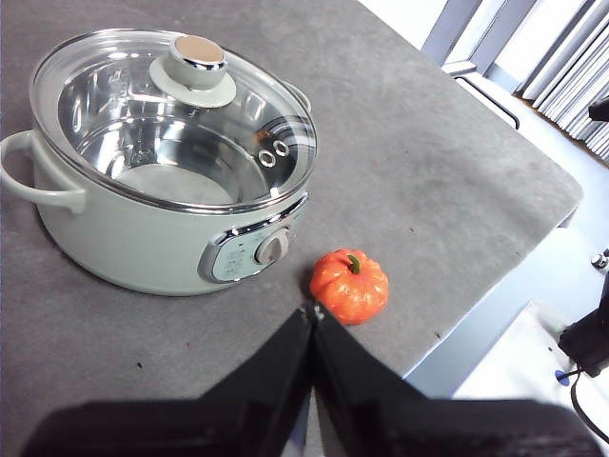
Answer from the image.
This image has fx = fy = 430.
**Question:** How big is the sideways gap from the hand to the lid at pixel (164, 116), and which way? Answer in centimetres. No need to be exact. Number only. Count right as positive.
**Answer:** -16

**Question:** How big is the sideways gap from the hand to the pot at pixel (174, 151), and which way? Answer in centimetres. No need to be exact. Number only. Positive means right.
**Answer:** -16

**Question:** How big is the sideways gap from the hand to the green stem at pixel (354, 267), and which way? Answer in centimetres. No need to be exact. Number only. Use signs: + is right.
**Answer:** 4

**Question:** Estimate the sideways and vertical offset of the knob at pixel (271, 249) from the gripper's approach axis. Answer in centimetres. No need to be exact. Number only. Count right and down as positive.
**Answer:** (-4, 8)

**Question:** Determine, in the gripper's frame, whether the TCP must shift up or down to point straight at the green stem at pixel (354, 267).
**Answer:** down

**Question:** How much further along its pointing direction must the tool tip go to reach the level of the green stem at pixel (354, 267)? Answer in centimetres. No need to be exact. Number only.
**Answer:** 29

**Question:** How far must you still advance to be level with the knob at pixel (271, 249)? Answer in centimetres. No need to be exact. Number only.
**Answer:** 24

